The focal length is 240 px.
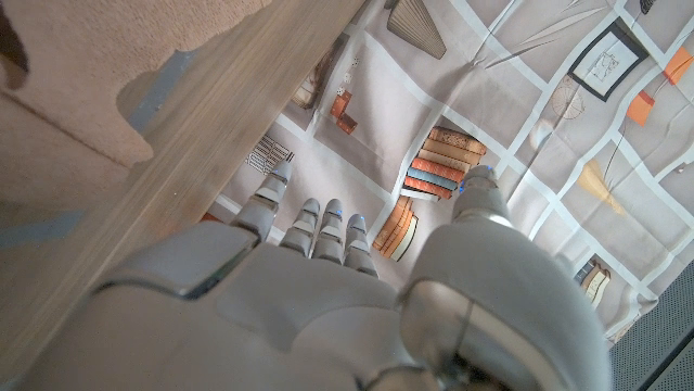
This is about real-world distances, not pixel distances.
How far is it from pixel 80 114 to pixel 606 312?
0.85 m

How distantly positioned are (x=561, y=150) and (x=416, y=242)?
1.048 feet

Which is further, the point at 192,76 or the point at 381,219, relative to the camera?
the point at 381,219

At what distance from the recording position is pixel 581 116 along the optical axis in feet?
1.53

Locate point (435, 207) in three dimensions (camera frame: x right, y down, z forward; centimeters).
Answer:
(17.2, 0.8, 49.5)

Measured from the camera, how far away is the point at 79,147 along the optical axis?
0.11 m

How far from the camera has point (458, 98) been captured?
1.500 feet

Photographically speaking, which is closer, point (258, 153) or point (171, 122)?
point (171, 122)

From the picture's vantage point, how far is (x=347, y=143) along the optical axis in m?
0.46

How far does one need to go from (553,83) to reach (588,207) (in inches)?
9.73

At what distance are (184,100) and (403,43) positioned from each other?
0.38 meters

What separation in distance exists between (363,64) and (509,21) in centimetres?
28.2

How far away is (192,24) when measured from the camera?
169 mm

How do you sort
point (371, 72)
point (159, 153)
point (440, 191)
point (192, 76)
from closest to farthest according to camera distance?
point (192, 76), point (159, 153), point (371, 72), point (440, 191)

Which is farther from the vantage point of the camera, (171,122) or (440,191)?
(440,191)

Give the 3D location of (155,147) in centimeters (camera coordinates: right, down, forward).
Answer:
(-17.9, -4.8, 22.0)

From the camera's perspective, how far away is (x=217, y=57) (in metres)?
0.21

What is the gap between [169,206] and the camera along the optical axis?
0.31 meters

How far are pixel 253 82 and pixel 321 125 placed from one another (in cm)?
18.2

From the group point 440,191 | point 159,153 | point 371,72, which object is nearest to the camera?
point 159,153

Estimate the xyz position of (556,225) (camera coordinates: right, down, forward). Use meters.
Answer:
(0.424, 0.041, 0.499)

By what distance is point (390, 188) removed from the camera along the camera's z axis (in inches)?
18.44

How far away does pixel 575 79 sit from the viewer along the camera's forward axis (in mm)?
470
